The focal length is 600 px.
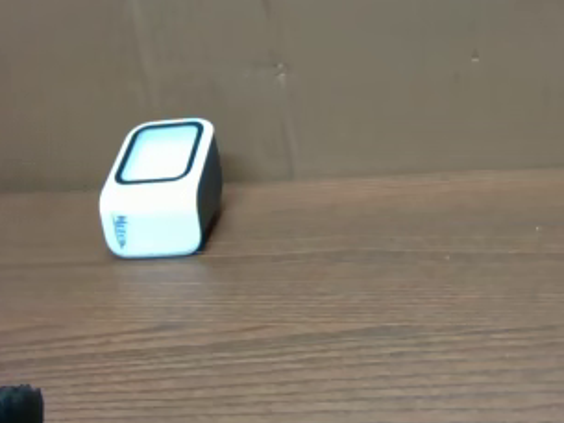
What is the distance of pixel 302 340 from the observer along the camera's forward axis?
410 millimetres

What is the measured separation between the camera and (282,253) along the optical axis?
1.711 ft

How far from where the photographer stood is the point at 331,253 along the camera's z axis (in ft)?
1.67

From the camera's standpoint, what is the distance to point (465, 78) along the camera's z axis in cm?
57.5

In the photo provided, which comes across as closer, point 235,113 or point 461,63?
point 461,63

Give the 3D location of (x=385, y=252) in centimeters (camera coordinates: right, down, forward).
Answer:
(8.7, 3.4, 49.8)

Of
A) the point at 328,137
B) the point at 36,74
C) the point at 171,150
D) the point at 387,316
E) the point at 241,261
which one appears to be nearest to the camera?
the point at 387,316

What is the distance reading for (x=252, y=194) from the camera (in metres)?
0.64

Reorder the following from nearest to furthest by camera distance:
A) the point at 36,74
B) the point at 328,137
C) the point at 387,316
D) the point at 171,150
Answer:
the point at 387,316 < the point at 171,150 < the point at 328,137 < the point at 36,74

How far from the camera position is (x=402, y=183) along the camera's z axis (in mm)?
610

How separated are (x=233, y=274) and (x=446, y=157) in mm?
263

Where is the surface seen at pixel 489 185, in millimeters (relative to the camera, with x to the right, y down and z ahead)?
(206, -26, 580)

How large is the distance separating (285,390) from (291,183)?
31.5cm

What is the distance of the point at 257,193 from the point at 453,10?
0.884ft

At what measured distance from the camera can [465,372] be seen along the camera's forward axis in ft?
1.17

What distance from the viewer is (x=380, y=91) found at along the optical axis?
601 millimetres

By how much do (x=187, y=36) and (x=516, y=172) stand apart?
0.37m

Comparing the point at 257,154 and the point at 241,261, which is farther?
the point at 257,154

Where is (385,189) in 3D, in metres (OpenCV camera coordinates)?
(0.107, -0.023, 0.607)

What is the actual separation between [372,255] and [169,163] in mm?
202

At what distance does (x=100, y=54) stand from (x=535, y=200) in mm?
471

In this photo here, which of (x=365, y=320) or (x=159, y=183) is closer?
(x=365, y=320)

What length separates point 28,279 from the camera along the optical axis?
547 millimetres
